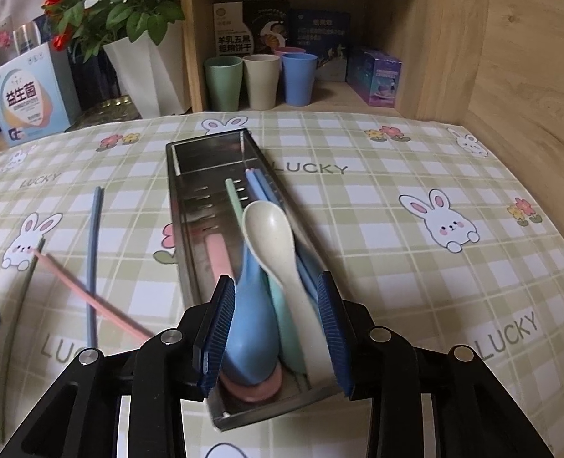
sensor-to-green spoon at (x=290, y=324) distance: 16.5cm
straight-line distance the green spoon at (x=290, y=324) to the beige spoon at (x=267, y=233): 7.5cm
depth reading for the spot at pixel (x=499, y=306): 19.3cm
